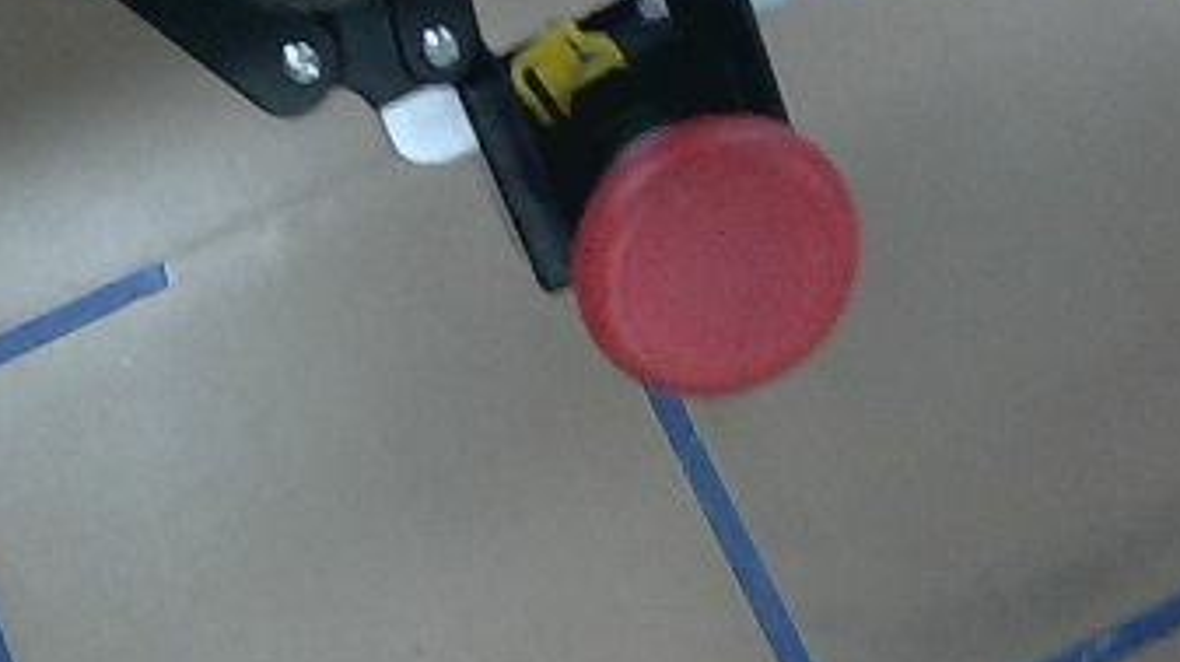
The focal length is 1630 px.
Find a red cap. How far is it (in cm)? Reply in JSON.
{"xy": [719, 250], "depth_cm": 22.9}
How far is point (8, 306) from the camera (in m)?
0.578
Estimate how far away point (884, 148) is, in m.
0.584
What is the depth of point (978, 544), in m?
0.545
